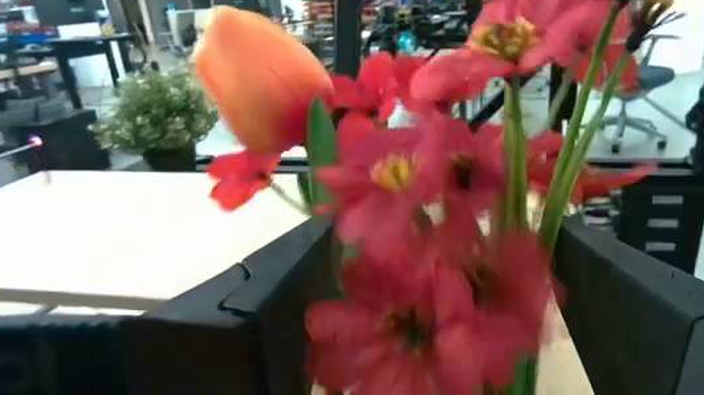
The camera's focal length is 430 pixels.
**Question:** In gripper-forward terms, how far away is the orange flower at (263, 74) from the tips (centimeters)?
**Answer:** About 1.9 cm, forward only.

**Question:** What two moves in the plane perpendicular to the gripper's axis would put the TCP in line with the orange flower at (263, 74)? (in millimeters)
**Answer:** The gripper should go 50 mm to the left and 37 mm up.

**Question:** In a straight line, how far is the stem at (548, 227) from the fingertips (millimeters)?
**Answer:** It measures 24 mm.

